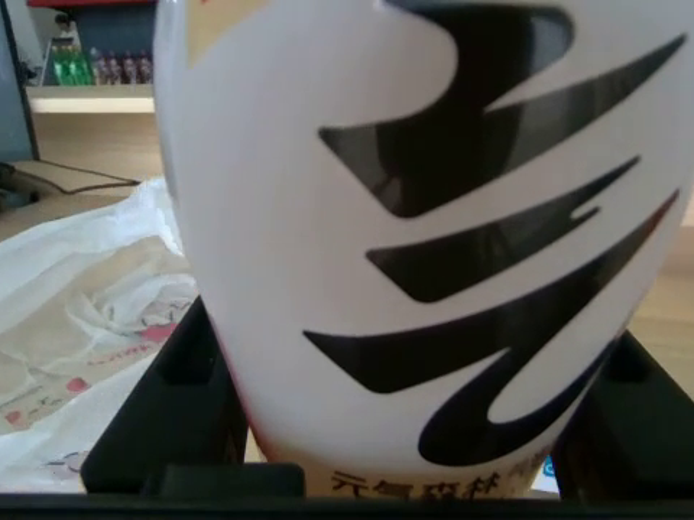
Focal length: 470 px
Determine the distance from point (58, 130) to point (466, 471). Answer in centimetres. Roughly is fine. 84 centimetres
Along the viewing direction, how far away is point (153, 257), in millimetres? 452 millimetres
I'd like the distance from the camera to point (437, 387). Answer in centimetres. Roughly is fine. 6 centimetres
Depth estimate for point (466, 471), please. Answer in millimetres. 73 millimetres
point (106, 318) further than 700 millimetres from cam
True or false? false
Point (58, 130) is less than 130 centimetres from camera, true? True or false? true
